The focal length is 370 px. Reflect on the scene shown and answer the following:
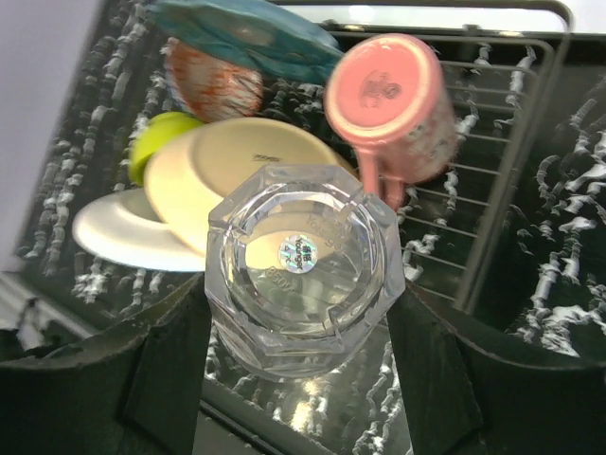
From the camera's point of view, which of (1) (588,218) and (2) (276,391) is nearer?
(1) (588,218)

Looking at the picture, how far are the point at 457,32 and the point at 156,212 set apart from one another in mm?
333

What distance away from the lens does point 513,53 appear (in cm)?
36.2

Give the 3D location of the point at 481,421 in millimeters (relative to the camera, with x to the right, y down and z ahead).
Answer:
(31, 34, 65)

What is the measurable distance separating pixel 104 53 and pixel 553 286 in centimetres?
77.6

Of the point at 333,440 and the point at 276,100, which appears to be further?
the point at 276,100

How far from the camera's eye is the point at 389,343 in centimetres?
37.0

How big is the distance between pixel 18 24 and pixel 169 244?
0.638 m

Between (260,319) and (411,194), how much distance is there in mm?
310

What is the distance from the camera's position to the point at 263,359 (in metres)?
0.109

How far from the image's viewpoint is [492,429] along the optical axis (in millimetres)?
63

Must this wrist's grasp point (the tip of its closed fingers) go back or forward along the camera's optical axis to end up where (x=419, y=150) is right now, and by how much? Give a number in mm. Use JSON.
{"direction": "forward", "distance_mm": 142}

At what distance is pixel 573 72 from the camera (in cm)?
33.7

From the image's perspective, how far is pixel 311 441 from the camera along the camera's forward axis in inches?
15.35

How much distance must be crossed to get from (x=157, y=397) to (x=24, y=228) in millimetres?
792

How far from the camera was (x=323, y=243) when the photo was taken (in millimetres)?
118

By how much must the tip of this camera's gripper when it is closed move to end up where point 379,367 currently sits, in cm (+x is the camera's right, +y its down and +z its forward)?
(7.4, 11.6, 22.1)

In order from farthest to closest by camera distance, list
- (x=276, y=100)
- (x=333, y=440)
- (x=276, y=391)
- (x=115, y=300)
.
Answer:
(x=115, y=300), (x=276, y=100), (x=276, y=391), (x=333, y=440)

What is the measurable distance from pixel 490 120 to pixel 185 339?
366mm

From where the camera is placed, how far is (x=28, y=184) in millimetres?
703

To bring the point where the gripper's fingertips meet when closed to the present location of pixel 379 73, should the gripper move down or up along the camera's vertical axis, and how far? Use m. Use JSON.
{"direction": "up", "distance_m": 0.136}

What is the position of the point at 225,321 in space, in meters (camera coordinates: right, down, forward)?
(-0.024, 0.027, 0.110)

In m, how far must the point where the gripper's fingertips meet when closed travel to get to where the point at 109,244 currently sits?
0.202

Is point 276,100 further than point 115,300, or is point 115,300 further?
point 115,300

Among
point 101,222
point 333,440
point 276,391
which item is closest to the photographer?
point 101,222

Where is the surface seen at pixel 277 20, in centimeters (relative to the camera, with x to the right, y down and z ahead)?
(-2.1, -15.3, 26.8)

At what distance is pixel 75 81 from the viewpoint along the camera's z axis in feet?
2.287
